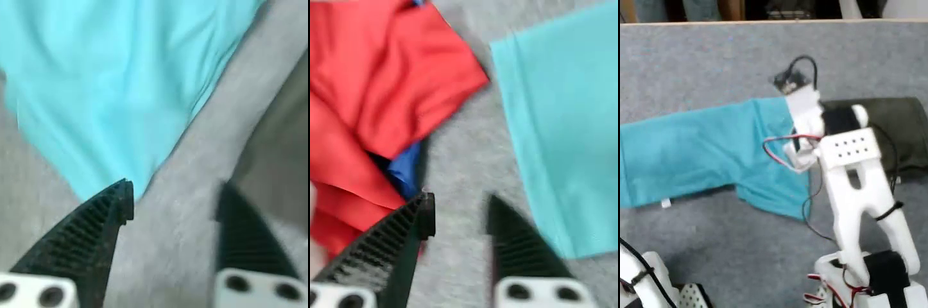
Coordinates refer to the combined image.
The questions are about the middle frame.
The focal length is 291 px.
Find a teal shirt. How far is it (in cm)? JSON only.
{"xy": [586, 123], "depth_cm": 19.5}
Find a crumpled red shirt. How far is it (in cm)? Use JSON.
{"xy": [375, 96], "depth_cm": 22.0}
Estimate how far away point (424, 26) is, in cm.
21.5
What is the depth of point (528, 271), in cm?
8.3
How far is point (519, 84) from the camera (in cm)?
21.3
